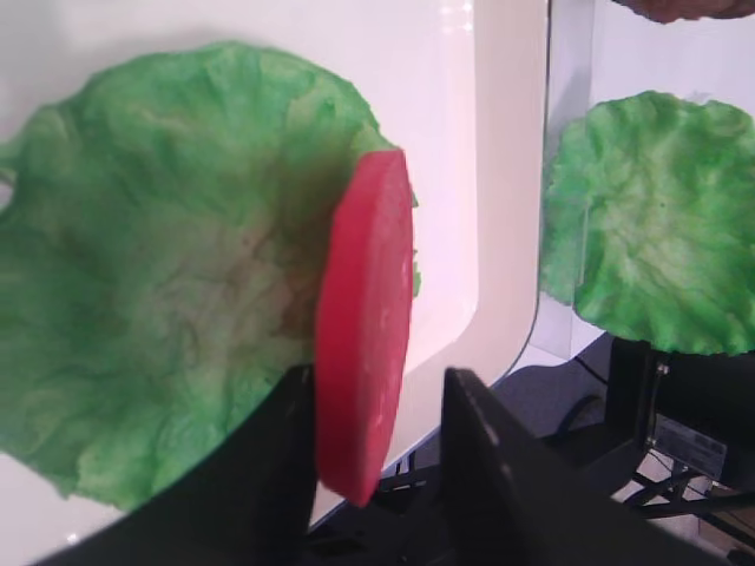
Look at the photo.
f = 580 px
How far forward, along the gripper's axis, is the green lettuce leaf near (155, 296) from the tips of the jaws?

1.8 centimetres

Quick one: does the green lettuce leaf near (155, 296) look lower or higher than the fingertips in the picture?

higher

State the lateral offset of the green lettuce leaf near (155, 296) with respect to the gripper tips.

left: 5.2 centimetres

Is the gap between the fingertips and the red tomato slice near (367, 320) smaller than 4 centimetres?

yep

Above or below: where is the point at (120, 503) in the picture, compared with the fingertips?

below

